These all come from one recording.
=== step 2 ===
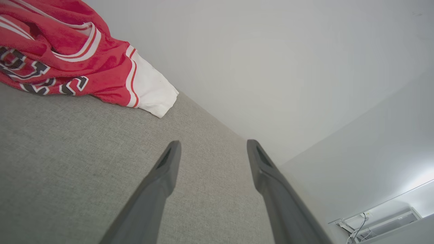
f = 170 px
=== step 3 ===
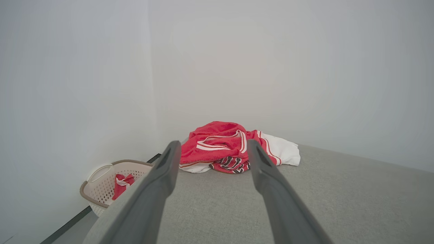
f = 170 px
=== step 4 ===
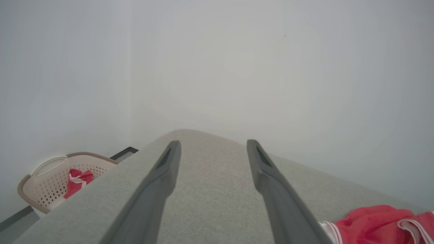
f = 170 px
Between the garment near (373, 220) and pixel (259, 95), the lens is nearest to the garment near (373, 220).
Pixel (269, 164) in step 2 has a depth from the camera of 7.9 cm.
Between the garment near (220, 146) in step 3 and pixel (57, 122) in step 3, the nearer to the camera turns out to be the garment near (220, 146) in step 3.
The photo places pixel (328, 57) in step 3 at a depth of 56.3 cm.
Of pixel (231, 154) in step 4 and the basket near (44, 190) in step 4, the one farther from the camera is the basket near (44, 190) in step 4.
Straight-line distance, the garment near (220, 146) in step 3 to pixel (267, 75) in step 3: 39.2 cm.
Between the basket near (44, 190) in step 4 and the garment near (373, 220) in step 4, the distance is 85.7 cm.
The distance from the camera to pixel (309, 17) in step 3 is 53.9 cm.
